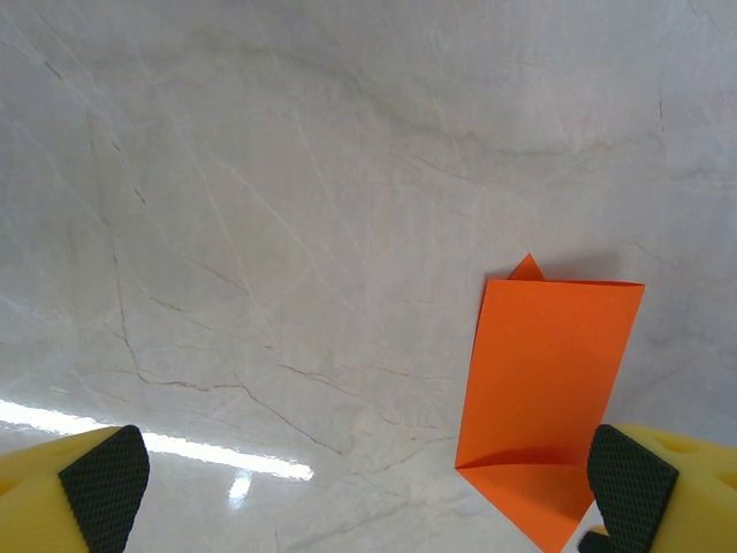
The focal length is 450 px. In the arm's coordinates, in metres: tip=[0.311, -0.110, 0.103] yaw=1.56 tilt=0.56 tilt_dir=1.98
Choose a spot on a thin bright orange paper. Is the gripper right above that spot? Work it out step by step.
Thin bright orange paper: at (551, 339)
Spot straight below the gripper: (247, 327)
Error right in the picture ~ 0.156 m
Error up in the picture ~ -0.033 m
Picture right, in the arm's axes = (cos(yaw), sin(yaw)) = (cos(1.56), sin(1.56)) = (0.011, 1.000)
Picture up, in the arm's axes = (-sin(yaw), cos(yaw)) = (-1.000, 0.011)
Move = error right * picture right + error up * picture up = 0.156 * (0.011, 1.000) + (-0.033) * (-1.000, 0.011) = (0.035, 0.156) m
New position = tip + move = (0.311, -0.110) + (0.035, 0.156) = (0.346, 0.046) m
Distance to move = sqrt(0.035**2 + 0.156**2) = 0.160 m
Lined up (within 0.02 m)? 0.160 >= 0.02, so no
